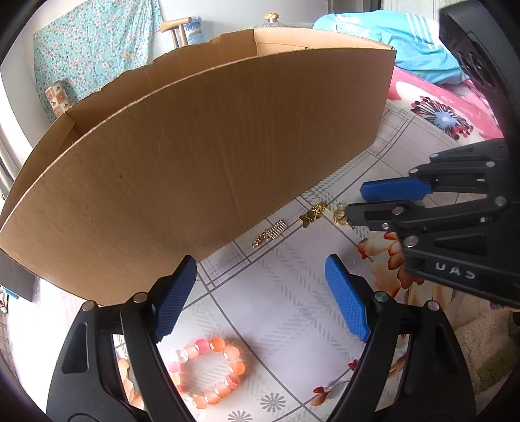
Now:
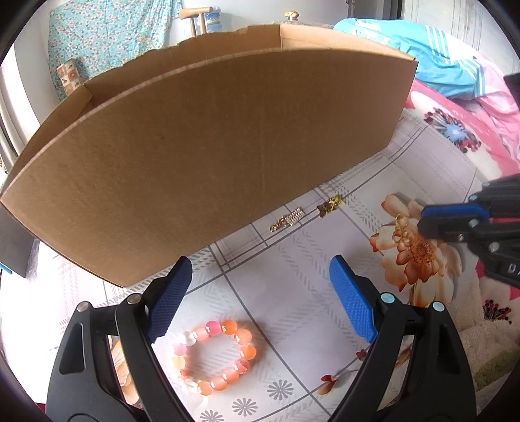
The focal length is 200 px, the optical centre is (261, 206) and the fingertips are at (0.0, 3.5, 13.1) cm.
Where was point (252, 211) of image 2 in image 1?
[234, 228]
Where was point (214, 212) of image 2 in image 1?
[195, 233]
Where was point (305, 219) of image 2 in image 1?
[288, 232]
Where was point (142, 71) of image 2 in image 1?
[119, 95]
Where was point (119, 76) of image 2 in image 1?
[98, 101]
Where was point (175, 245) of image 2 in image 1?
[159, 269]
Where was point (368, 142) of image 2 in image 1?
[353, 141]
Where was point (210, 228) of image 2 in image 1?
[192, 249]
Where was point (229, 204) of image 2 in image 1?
[210, 223]
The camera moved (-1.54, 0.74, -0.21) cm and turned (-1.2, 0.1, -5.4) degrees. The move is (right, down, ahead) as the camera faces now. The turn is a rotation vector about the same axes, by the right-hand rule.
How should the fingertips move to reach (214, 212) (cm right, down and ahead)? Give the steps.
Same point in image 1: (195, 233)
Lens distortion: too large to triangulate
Estimated depth ≈ 11.1 cm
Right of the camera = (x − centre x) × depth / focal length = (214 − 261) × 11.1 / 200 = -2.6 cm
Down from the camera = (y − centre y) × depth / focal length = (212 − 206) × 11.1 / 200 = 0.3 cm
From the fingertips = (right, down, depth) − fingertips = (-2.6, 0.3, 11.1) − (0.0, 3.5, 13.1) = (-2.6, -3.2, -2.0) cm
Between the fingers? no
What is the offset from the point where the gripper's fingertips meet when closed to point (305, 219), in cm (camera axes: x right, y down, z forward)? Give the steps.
Same point in image 1: (288, 232)
Lens distortion: small
Corrected for the turn = (288, 232) rotated by (1.2, -0.1, 5.4) degrees = (285, 230)
Shift in x = 285 − 305 = -20 px
Pixels from centre = 285 − 261 = 24 px
Depth = (focal length × move right − pixels from centre × move ahead) / shift = (200 × (-1.54) − 24 × (-0.21)) / (-20) = (-308 − (-5.04)) / (-20) = -302.96 / (-20) = 15.1 cm
Right of the camera = (x − centre x) × depth / focal length = (305 − 261) × 15.1 / 200 = 3.3 cm
Down from the camera = (y − centre y) × depth / focal length = (219 − 206) × 15.1 / 200 = 1.0 cm
From the fingertips = (right, down, depth) − fingertips = (3.3, 1.0, 15.1) − (0.0, 3.5, 13.1) = (3.3, -2.5, 2.0) cm
Between the fingers? no
